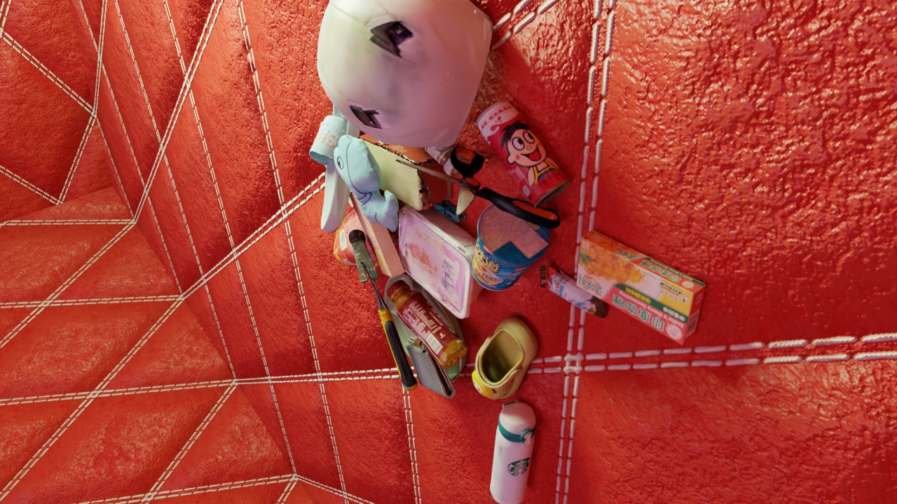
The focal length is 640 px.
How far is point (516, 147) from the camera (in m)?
0.774
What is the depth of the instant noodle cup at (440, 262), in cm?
103.0
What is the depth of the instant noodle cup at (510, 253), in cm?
88.5
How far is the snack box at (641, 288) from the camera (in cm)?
76.0
